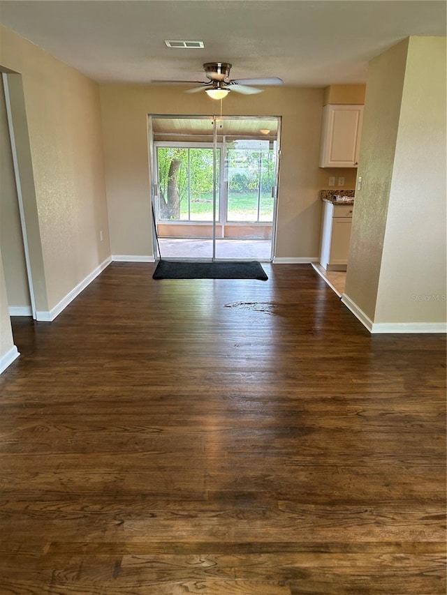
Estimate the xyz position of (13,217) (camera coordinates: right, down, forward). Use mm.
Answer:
(-1956, -742, 3754)

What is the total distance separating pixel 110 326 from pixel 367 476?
270 cm

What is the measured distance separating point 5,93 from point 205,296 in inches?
109

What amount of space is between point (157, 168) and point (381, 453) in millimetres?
5508

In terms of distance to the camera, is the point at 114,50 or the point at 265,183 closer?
the point at 114,50

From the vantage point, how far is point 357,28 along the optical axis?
9.74 ft

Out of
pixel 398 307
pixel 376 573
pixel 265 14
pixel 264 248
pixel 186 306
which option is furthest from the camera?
pixel 264 248

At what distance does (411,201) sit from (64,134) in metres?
3.56

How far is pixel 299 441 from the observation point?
2.34m

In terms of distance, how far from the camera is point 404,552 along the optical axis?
5.51 feet

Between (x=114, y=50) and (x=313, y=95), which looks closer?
(x=114, y=50)

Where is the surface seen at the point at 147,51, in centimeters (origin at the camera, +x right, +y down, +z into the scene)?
(-70, -226, 369)

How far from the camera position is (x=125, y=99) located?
18.8 ft

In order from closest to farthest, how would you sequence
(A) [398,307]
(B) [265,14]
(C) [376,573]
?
(C) [376,573], (B) [265,14], (A) [398,307]

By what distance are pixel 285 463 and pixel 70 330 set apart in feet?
8.24

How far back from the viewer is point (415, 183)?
345 cm

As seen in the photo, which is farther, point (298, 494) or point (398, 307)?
point (398, 307)

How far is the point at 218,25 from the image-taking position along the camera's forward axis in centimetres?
295

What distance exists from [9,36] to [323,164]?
413 cm

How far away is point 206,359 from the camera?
3301mm

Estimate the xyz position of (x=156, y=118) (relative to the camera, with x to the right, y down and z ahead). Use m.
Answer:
(-1.00, -2.65, 5.96)

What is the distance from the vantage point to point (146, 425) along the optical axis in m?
2.46

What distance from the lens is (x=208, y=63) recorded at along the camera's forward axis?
160 inches
